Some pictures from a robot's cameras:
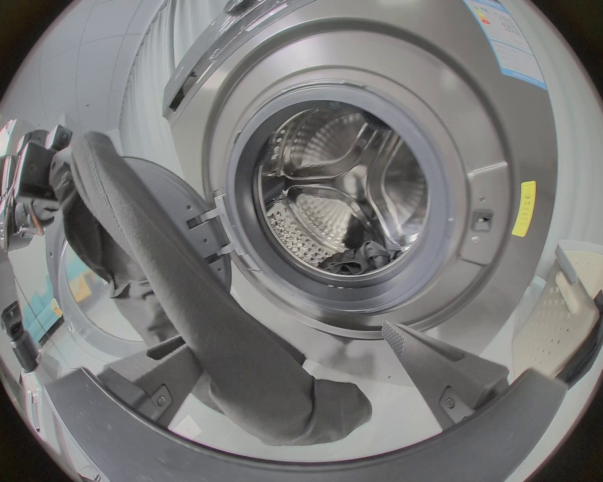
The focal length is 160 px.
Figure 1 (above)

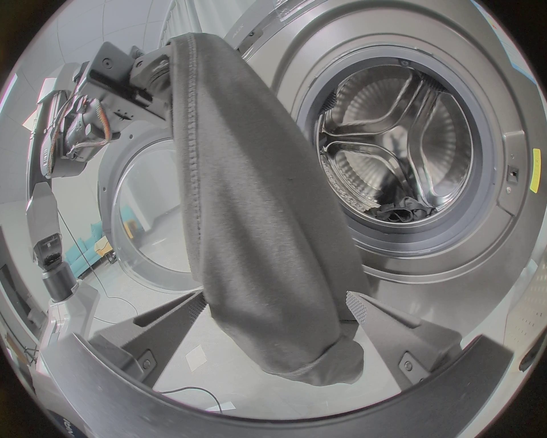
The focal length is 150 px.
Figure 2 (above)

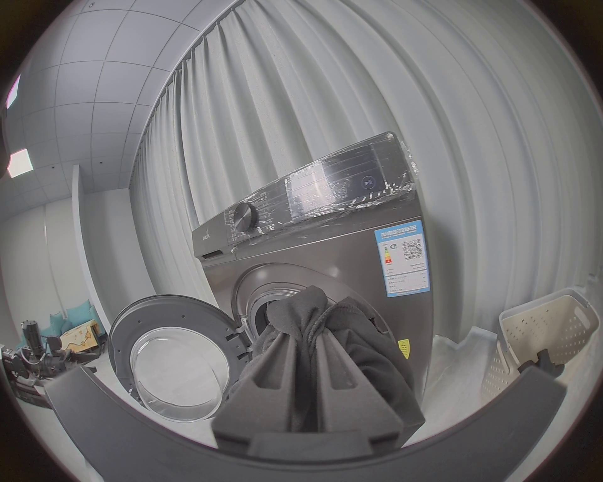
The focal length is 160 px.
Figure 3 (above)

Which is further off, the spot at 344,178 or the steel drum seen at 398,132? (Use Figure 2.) the spot at 344,178
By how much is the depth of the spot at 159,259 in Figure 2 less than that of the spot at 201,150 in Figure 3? 646 mm
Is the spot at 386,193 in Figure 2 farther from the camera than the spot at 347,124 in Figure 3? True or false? false
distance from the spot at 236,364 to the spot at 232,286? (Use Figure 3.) 256 mm
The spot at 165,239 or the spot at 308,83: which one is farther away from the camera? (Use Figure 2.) the spot at 165,239
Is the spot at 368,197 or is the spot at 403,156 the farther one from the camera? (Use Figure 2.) the spot at 368,197
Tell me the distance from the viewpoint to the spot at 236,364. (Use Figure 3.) 408 mm
